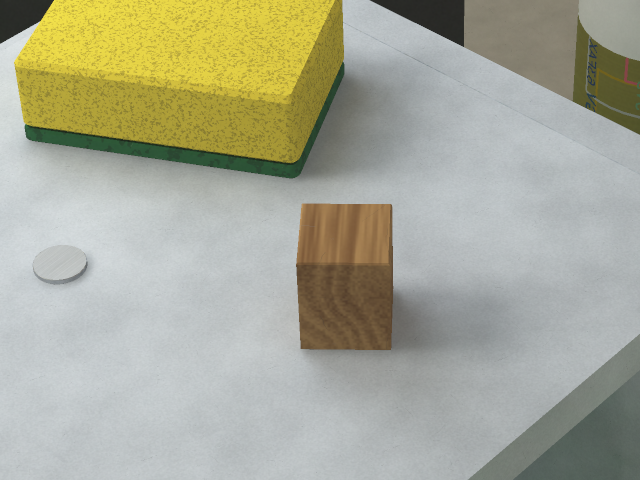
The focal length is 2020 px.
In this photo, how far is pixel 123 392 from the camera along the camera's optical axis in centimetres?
63.2

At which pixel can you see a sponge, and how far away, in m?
[185, 79], 0.697 m

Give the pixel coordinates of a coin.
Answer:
[60, 264]

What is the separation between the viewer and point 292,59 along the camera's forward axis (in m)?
0.704

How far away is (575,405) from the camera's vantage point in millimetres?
632

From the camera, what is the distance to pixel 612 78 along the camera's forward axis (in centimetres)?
98.6

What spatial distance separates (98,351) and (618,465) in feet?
0.817

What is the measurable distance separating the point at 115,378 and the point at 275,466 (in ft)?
0.212

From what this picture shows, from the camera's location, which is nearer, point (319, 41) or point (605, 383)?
point (605, 383)

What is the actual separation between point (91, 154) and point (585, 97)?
0.361 m

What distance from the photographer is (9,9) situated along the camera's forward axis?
114.7 centimetres

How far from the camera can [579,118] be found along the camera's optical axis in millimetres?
730

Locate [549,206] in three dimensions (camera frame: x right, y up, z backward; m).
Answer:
(0.079, 0.012, -0.694)

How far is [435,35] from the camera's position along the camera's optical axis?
0.773 metres

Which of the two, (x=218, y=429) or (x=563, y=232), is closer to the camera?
(x=218, y=429)

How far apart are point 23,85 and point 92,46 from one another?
0.028m

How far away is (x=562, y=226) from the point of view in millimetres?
686

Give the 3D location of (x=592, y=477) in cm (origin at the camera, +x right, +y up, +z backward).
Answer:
(11.0, -9.6, -81.6)

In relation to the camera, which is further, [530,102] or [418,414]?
[530,102]
